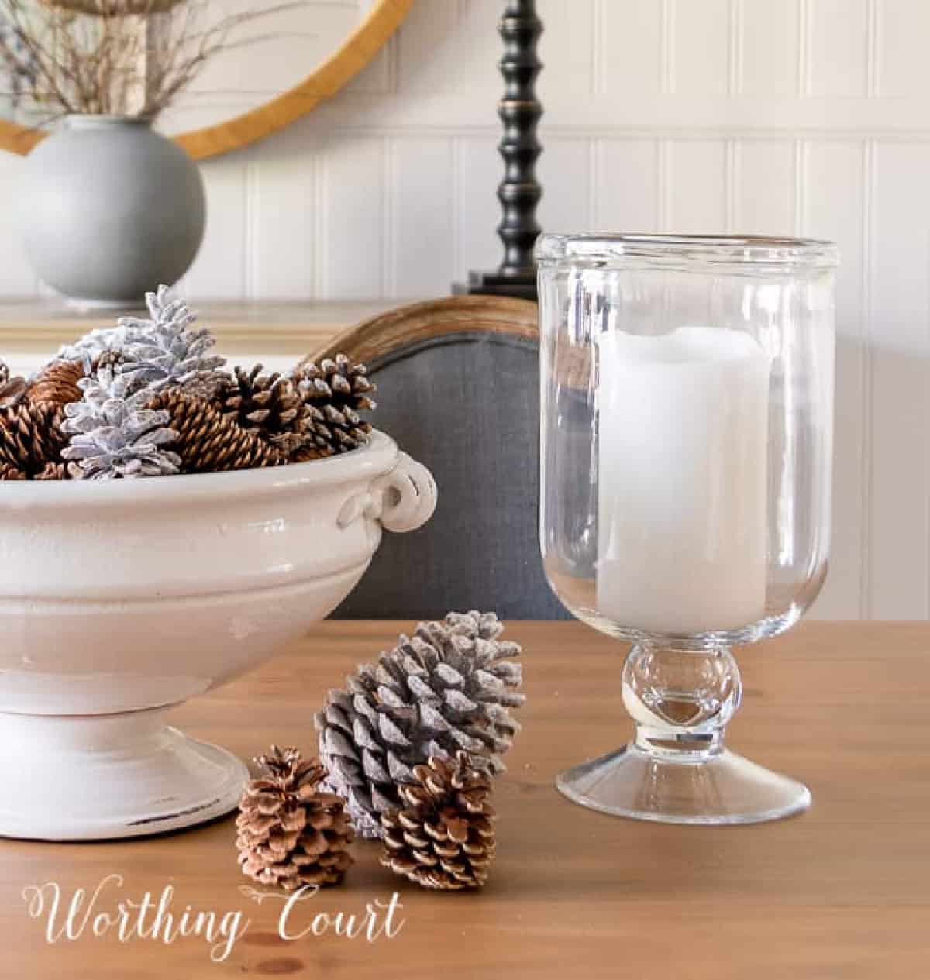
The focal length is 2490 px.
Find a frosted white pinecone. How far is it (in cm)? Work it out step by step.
Position in the image: (421, 712)
Endpoints: (328, 784), (507, 641)
Size in pixels = sqrt((507 - 328)**2 + (784 - 641)**2) = 229 px
Real size ~ 10.8 cm
Distance = focal length * real size / size in pixels = 2490 * 10.8 / 229 = 117.4 cm
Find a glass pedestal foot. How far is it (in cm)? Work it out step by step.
Position in the image: (683, 788)
Endpoints: (556, 780), (808, 798)
Size in pixels = sqrt((808 - 556)**2 + (798 - 780)**2) = 253 px
Real size ~ 12.5 cm
Distance = focal length * real size / size in pixels = 2490 * 12.5 / 253 = 123.0 cm
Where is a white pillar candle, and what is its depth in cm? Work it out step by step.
Position in the image: (682, 479)
Endpoints: (682, 329), (682, 632)
Size in pixels = 632 - 329 = 303 px
Real size ~ 14.6 cm
Distance = focal length * real size / size in pixels = 2490 * 14.6 / 303 = 120.0 cm
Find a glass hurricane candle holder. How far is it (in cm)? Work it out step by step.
Position in the image: (683, 490)
Endpoints: (683, 240), (683, 818)
Size in pixels = 818 - 240 = 578 px
Real size ~ 28.1 cm
Distance = focal length * real size / size in pixels = 2490 * 28.1 / 578 = 121.1 cm
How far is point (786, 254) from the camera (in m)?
1.20
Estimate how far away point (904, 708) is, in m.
1.43
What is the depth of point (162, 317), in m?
1.20
